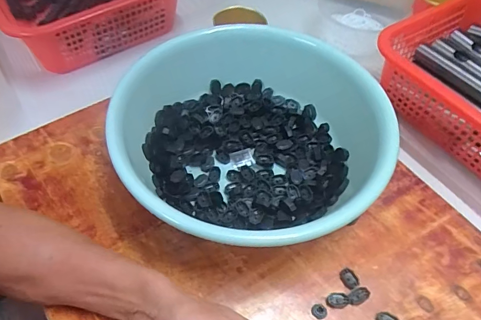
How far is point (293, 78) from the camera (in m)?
0.395
